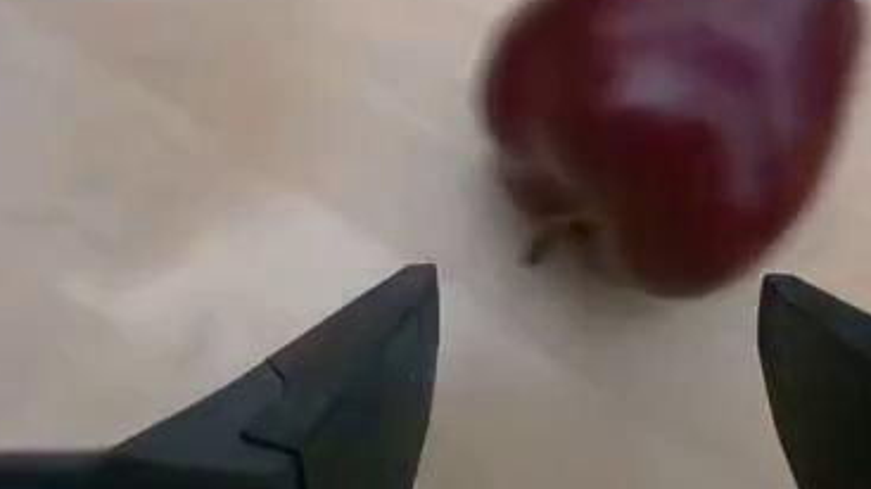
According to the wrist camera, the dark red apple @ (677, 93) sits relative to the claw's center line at 21 mm up.
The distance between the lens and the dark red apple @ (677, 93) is 130 mm.
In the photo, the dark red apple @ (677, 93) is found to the right of the gripper.
